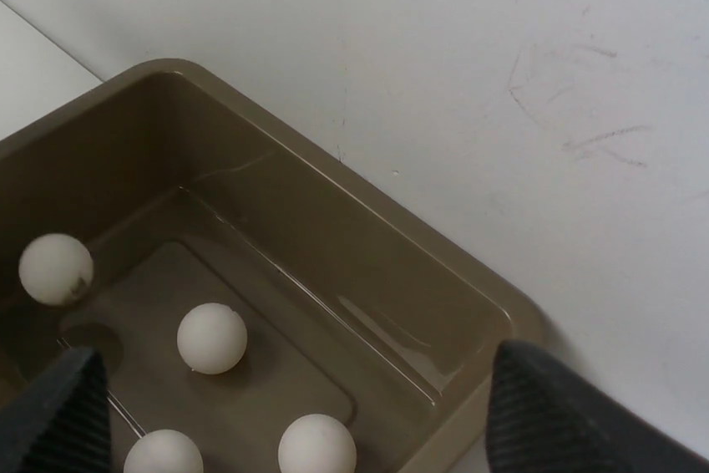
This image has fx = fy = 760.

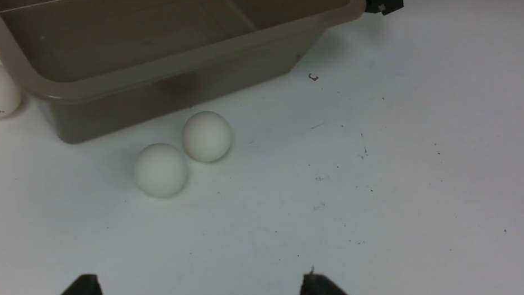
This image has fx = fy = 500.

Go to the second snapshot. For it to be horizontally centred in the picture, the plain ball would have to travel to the right.
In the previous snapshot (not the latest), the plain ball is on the left.
